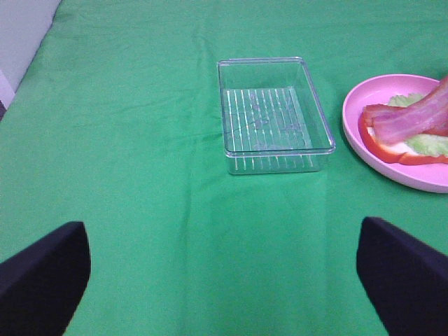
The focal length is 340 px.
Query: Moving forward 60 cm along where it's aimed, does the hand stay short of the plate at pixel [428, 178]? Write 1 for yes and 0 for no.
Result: 0
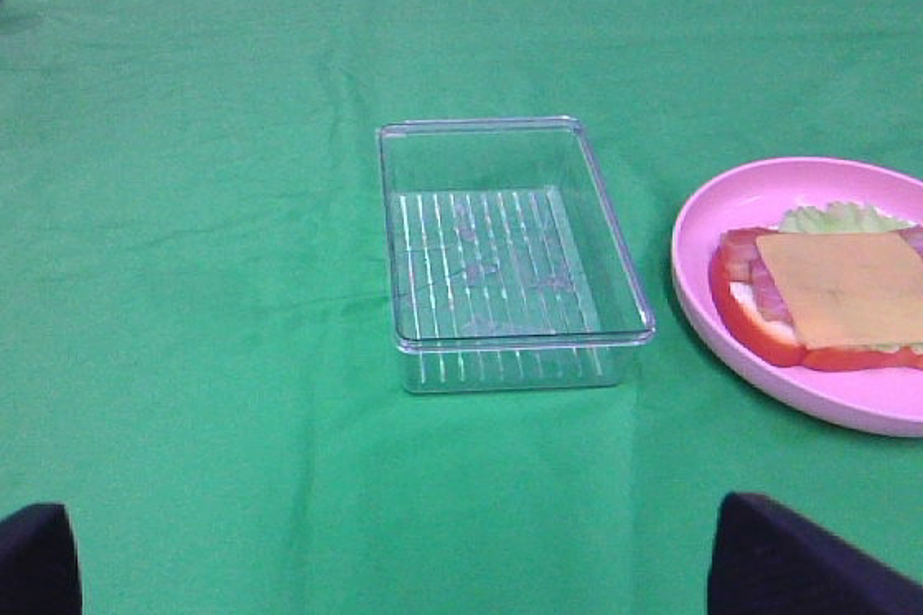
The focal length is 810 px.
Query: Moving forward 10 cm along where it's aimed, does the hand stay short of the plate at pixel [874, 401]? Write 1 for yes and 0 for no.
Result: 1
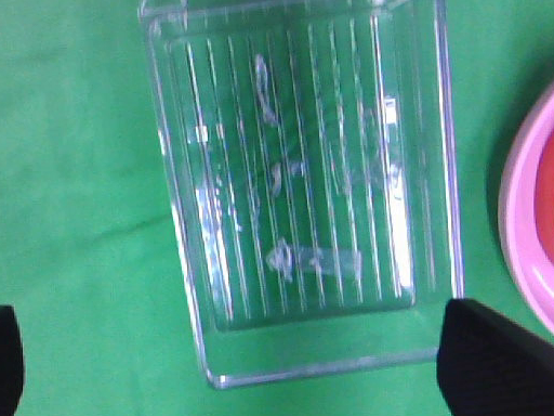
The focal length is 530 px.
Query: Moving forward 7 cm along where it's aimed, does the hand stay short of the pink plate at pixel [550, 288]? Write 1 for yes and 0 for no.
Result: 1
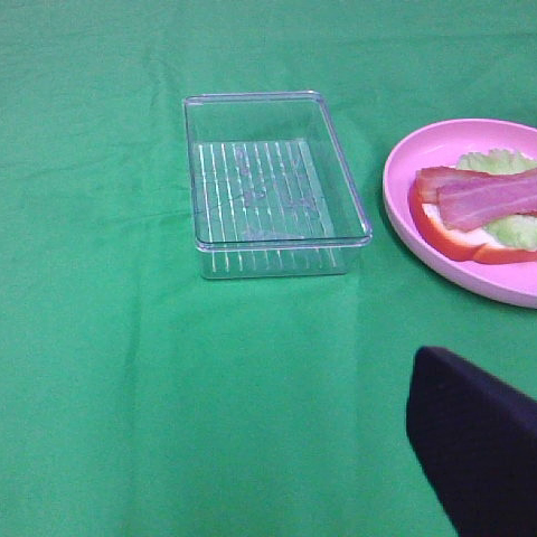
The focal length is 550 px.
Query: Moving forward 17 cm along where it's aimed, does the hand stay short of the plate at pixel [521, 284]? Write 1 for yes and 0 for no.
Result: 1
